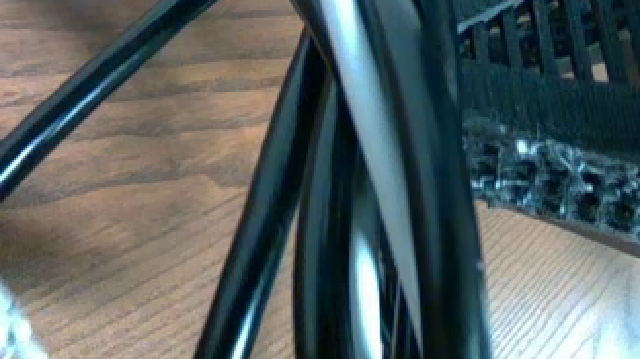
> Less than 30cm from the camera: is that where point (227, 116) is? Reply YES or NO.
YES
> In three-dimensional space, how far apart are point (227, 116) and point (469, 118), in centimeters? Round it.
About 17cm.
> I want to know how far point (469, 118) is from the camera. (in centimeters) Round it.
8cm, roughly.
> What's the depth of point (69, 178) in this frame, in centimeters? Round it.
Point (69, 178) sits about 19cm away.
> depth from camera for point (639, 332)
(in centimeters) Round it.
Maybe 45cm.
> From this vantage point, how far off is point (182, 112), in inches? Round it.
Looks like 9in.
